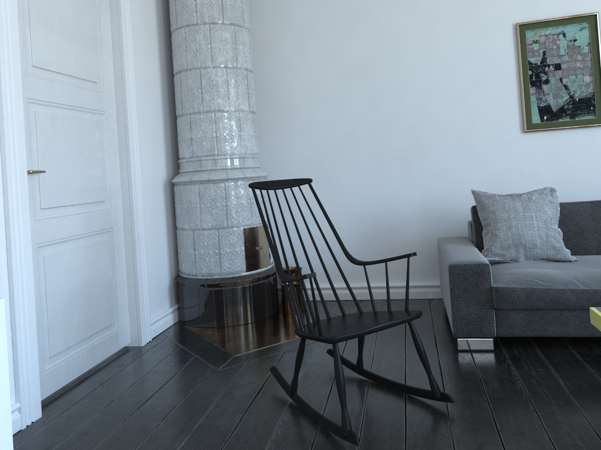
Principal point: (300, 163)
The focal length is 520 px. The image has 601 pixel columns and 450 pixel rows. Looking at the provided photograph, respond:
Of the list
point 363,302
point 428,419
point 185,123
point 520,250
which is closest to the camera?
point 428,419

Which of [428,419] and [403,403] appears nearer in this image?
[428,419]

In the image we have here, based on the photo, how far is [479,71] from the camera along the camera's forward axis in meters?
3.89

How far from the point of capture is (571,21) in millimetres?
3753

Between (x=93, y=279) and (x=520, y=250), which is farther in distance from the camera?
(x=520, y=250)

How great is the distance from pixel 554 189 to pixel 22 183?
3086mm

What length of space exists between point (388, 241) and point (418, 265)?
0.28 meters

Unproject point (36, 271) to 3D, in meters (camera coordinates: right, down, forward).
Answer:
(-1.28, 0.53, 2.51)

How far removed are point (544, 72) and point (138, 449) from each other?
3.50 meters

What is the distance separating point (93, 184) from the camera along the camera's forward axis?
3.02 metres

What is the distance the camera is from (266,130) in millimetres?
4220

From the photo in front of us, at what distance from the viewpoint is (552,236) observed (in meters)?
3.13

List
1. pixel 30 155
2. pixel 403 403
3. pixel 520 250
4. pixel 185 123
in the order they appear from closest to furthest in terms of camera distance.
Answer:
pixel 403 403, pixel 30 155, pixel 520 250, pixel 185 123

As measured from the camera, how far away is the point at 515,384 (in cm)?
236

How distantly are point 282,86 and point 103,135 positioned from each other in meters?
1.54

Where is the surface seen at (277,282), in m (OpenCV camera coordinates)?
(-0.18, 0.91, 3.95)

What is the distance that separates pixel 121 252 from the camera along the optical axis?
10.7ft

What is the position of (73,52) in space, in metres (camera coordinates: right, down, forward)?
(-1.28, -0.63, 2.91)

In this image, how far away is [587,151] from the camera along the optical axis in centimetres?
374

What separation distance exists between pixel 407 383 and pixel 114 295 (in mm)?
1803

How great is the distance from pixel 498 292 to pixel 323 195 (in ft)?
5.55

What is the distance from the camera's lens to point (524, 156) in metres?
3.83

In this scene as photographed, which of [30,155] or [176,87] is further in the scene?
[176,87]
